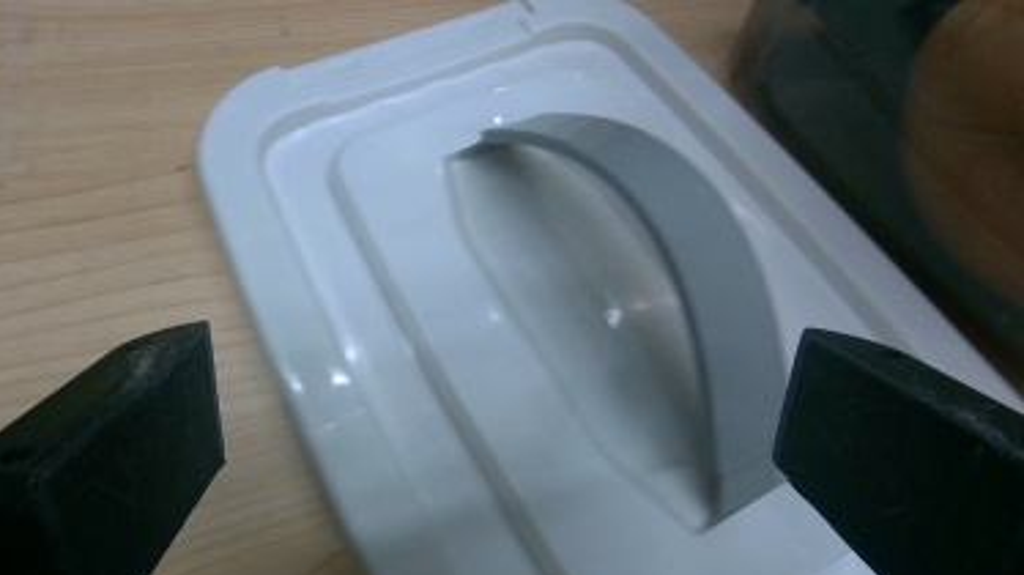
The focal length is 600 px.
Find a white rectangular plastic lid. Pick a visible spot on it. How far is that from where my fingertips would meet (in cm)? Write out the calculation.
Where the fingertips would meet: pixel (494, 368), depth ≈ 11.4 cm
White rectangular plastic lid: pixel (521, 340), depth ≈ 17.0 cm
Ahead = object depth − fingertip depth = 17.0 − 11.4 = 5.6 cm
Right of the fingertips ≈ 1.3 cm
Down from the fingertips ≈ -0.4 cm
Total distance = √(ahead² + right² + down²) = √(5.6² + 1.3² + (-0.4)²) = 5.8 cm
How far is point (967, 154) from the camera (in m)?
0.161
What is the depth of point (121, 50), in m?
0.213
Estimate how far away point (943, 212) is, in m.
0.172
